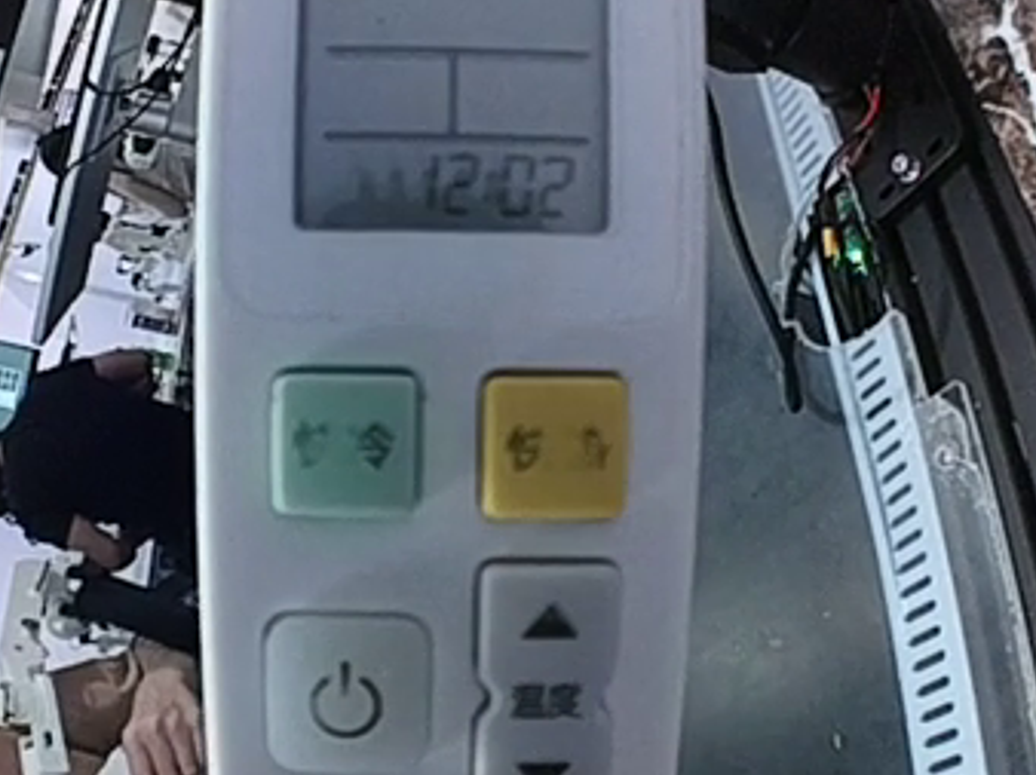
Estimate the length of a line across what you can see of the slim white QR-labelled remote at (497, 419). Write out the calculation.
True size ≈ 3.5 cm
Edge pixels: (200, 419), (700, 419)
Apparent size = 700 − 200 = 500 px
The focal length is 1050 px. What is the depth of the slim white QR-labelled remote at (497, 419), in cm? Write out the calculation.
Distance = focal length × true size ÷ apparent size = 1050 × 3.5 ÷ 500 = 7.3 cm
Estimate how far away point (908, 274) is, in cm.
44.8
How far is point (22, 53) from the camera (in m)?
0.81
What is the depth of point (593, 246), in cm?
7.1
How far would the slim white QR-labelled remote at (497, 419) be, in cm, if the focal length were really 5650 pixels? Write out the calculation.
Distance = focal length × true size ÷ apparent size = 5650 × 3.5 ÷ 500 = 39.5 cm
